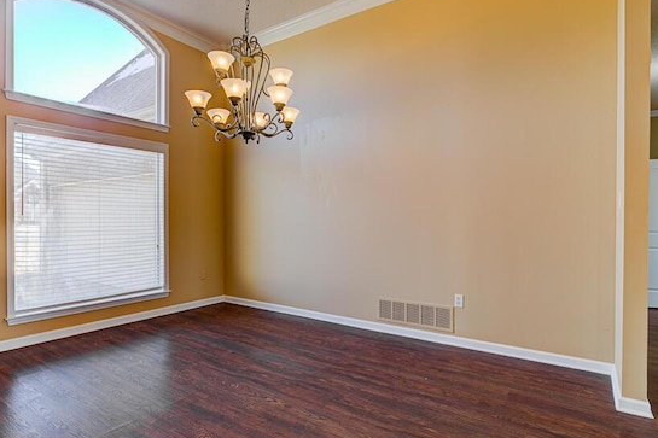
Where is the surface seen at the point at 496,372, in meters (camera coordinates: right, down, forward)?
(1.33, 1.21, 2.83)

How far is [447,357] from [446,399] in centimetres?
76

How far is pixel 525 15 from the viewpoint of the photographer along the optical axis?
10.1 feet

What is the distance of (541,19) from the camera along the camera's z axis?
3.00 meters

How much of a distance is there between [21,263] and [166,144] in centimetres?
196

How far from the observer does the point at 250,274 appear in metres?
5.02

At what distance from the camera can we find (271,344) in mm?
3514

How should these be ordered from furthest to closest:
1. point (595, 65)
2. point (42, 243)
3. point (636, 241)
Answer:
point (42, 243) → point (595, 65) → point (636, 241)

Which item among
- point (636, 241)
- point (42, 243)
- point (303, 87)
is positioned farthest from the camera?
point (303, 87)

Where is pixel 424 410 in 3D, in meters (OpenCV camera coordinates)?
(0.61, 1.22, 2.28)

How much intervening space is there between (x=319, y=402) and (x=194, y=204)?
3391mm

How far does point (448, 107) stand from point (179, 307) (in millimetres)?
4024

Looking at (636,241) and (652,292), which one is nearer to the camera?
(636,241)

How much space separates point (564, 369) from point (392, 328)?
60.1 inches

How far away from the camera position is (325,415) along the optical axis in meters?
2.24

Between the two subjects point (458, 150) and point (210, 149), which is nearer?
point (458, 150)

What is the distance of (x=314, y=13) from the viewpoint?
14.1 feet

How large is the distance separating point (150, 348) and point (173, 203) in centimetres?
193

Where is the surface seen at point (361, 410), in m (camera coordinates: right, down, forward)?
(0.21, 1.22, 2.30)

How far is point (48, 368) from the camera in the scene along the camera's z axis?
9.73 ft

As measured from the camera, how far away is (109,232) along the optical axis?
4183mm

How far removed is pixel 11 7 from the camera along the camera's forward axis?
341cm
